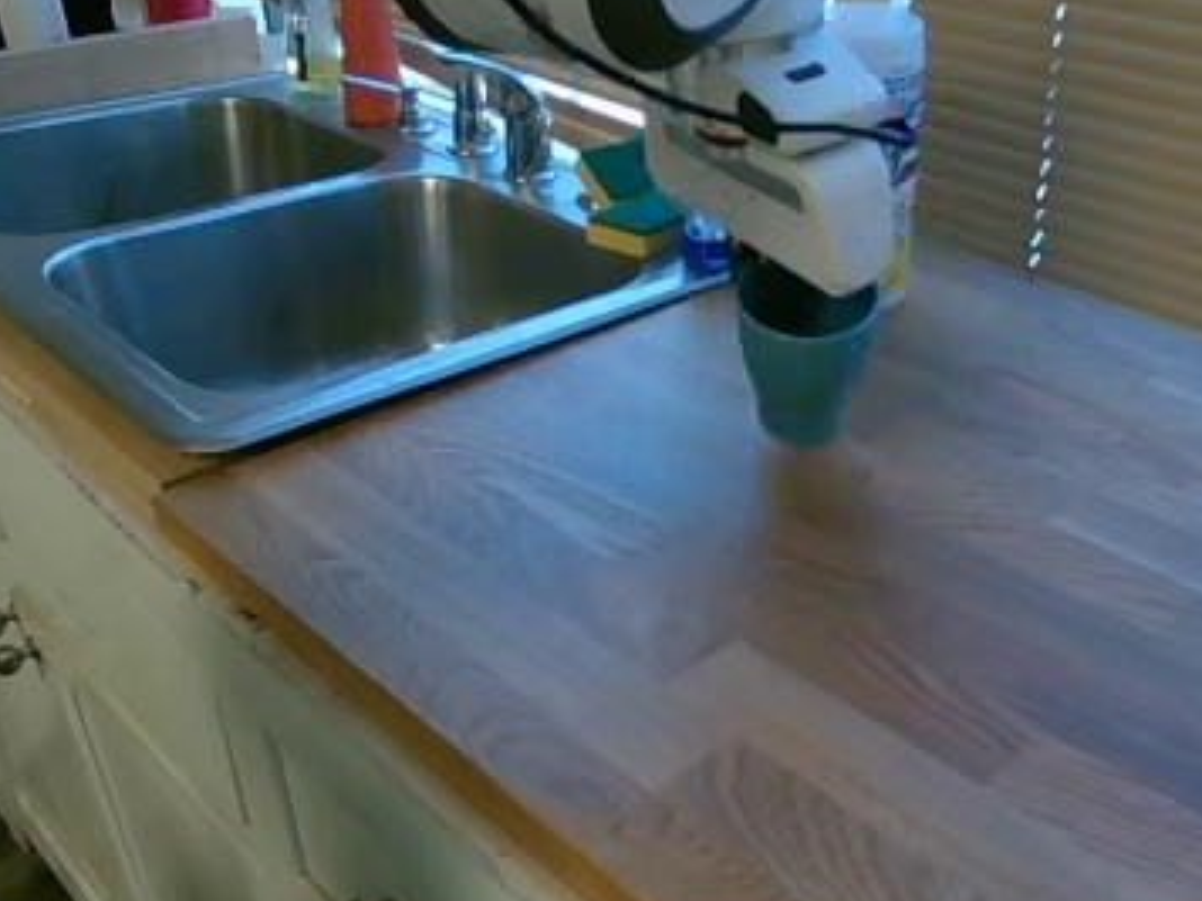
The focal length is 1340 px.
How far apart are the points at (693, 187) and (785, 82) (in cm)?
13.5
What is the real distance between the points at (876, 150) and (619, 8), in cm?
15.9
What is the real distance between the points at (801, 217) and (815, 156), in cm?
4.0
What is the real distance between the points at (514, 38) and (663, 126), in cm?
17.7
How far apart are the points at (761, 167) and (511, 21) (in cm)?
16.0
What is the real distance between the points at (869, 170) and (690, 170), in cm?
14.9
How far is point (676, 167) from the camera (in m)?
0.790
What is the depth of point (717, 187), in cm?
75.7
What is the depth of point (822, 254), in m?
0.688
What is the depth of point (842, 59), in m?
0.673
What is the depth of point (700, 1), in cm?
58.3
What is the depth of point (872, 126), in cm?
65.8
